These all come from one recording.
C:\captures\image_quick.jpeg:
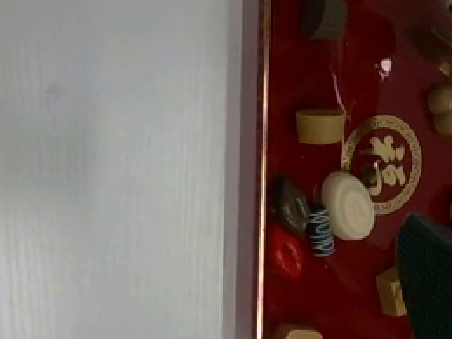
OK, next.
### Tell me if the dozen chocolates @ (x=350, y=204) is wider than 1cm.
yes

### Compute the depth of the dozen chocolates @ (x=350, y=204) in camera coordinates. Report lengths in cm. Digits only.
35.9

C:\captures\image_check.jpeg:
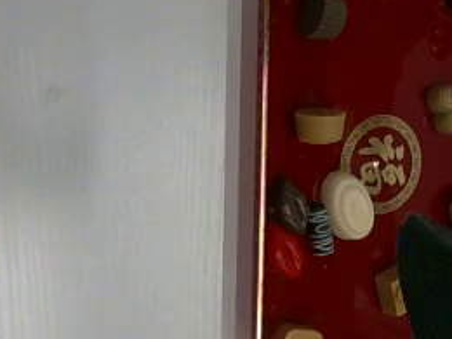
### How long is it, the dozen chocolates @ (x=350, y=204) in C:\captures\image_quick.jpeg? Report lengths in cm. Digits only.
3.8

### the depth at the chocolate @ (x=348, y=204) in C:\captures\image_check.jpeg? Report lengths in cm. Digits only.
35.8

